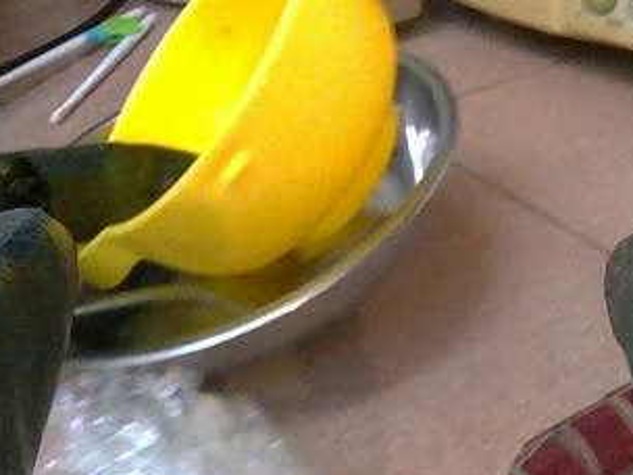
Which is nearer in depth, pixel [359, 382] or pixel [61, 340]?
pixel [61, 340]
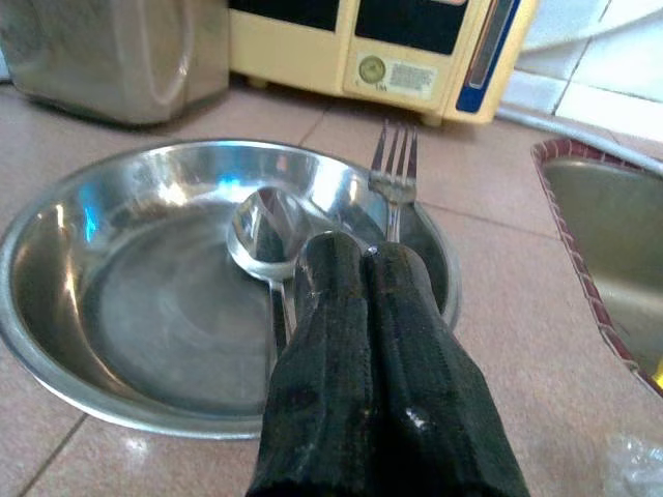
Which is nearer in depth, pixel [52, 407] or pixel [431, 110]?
pixel [52, 407]
